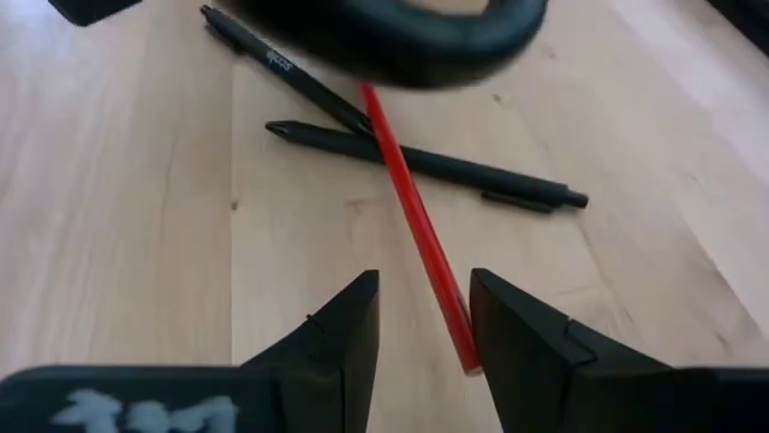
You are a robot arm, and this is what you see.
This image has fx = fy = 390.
Input: Operator question: how far should I jog the arm left/right and up/down to center on the black pen at column 537, row 194 in inches? No need to be exact. Leave out the unit. Use signs: + is right and up.
Output: 2, 0
